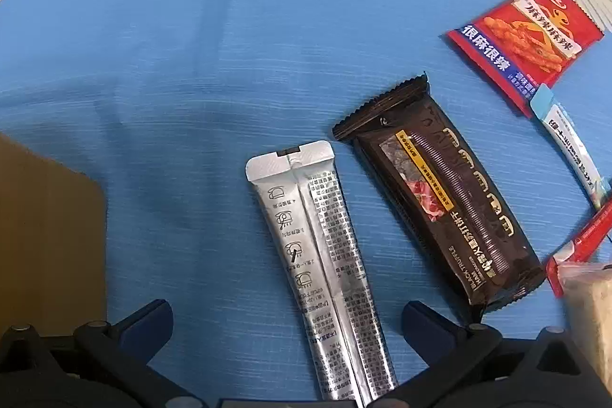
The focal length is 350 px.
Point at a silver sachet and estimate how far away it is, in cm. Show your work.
Position in the image: (321, 266)
Edges: (291, 288), (364, 268)
Span in pixels = √((364 - 291)² + (288 - 268)²) = 76 px
True span ≈ 3.2 cm
Distance from the camera = focal length × true span / span in pixels = 350 × 3.2 / 76 = 14.7 cm
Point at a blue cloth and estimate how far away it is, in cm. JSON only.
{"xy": [203, 68], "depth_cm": 16.8}
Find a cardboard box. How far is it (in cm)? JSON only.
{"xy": [4, 243], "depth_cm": 8.7}
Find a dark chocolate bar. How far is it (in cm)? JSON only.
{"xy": [440, 205], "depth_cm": 14.1}
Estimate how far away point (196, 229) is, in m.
0.16
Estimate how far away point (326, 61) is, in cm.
16.4
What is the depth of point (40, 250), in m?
0.11
